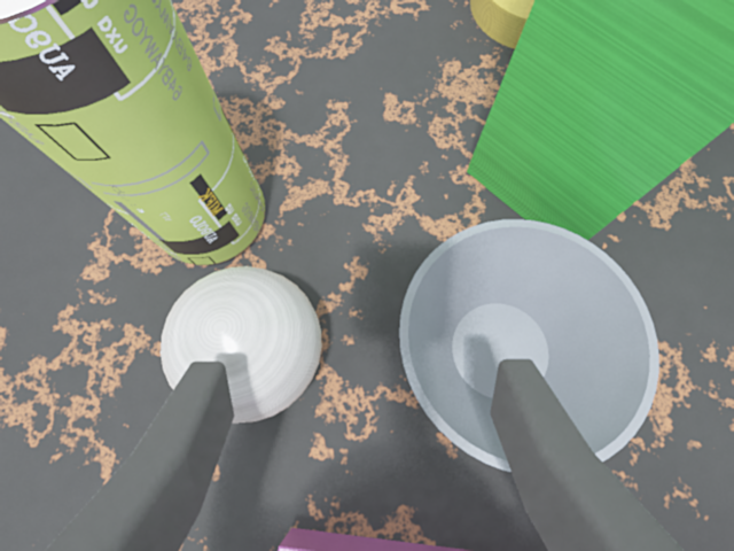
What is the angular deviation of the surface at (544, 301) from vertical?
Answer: 36°
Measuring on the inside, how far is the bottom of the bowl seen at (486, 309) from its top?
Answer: 3.3 centimetres
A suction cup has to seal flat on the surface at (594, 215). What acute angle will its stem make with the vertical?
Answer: 90°
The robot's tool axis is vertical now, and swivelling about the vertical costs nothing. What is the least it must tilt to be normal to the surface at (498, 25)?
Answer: 90°
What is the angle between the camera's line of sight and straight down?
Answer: 18°
